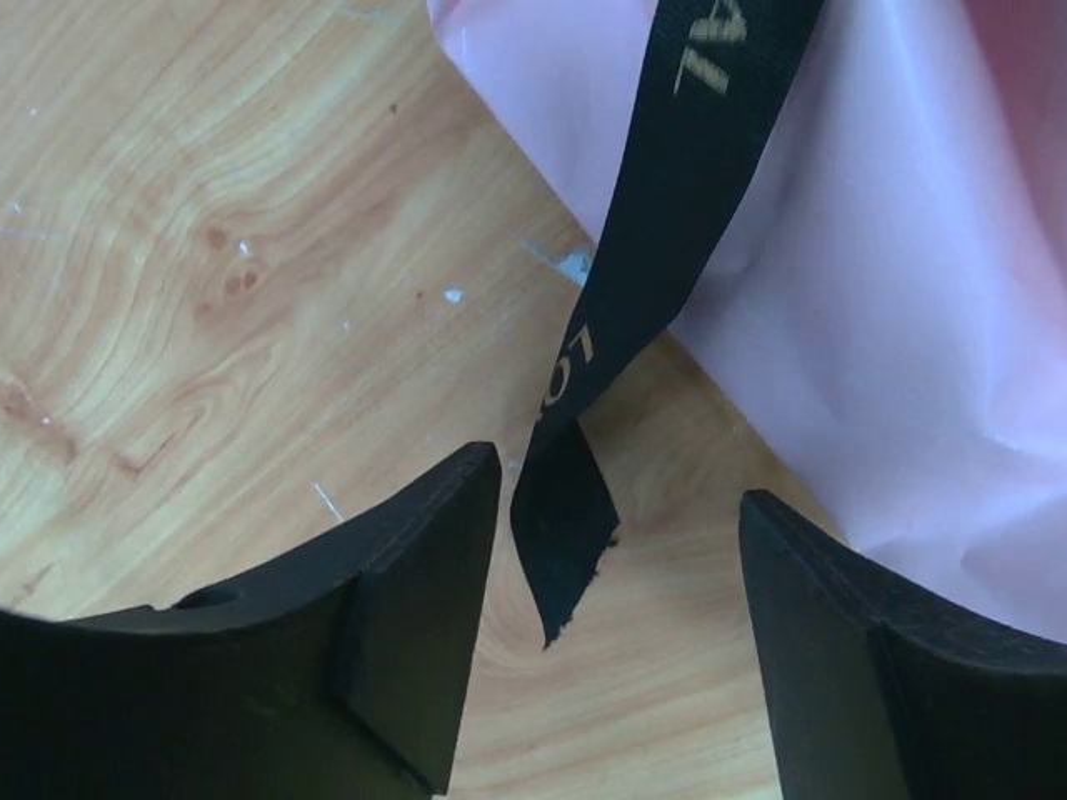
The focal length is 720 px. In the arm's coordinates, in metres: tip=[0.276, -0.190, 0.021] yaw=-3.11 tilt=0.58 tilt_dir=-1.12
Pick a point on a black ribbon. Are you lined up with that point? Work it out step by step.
Black ribbon: pixel (726, 49)
Going straight down, the gripper lands at: (621, 478)
Offset right in the picture ≈ 0.022 m
Offset up in the picture ≈ 0.080 m
Picture right, in the arm's axes = (cos(yaw), sin(yaw)) = (cos(-3.11), sin(-3.11)) = (-1.000, -0.032)
Picture up, in the arm's axes = (-sin(yaw), cos(yaw)) = (0.032, -1.000)
Move = offset right × picture right + offset up × picture up = 0.022 × (-1.000, -0.032) + 0.080 × (0.032, -1.000) = (-0.019, -0.081) m
New position = tip + move = (0.276, -0.190) + (-0.019, -0.081) = (0.257, -0.271) m
Distance to move = √((-0.019)² + (-0.081)²) = 0.083 m
Lined up (within 0.02 m)? 0.083 ≥ 0.02, so no
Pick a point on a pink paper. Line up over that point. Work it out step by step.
Pink paper: pixel (991, 324)
Going straight down, the gripper lands at: (621, 478)
Offset right in the picture ≈ 0.060 m
Offset up in the picture ≈ 0.046 m
Picture right, in the arm's axes = (cos(yaw), sin(yaw)) = (cos(-3.11), sin(-3.11)) = (-1.000, -0.032)
Picture up, in the arm's axes = (-sin(yaw), cos(yaw)) = (0.032, -1.000)
Move = offset right × picture right + offset up × picture up = 0.060 × (-1.000, -0.032) + 0.046 × (0.032, -1.000) = (-0.059, -0.048) m
New position = tip + move = (0.276, -0.190) + (-0.059, -0.048) = (0.217, -0.238) m
Distance to move = √((-0.059)² + (-0.048)²) = 0.076 m
Already lined up (within 0.02 m)? 0.076 ≥ 0.02, so no
